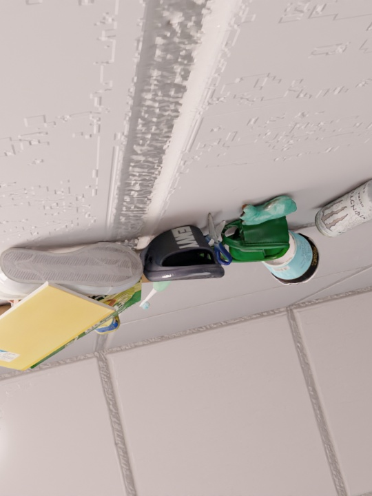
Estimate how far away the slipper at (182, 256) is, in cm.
102.7
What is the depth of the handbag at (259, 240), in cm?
110.0
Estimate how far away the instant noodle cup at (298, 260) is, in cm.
123.8
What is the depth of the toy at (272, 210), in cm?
98.3
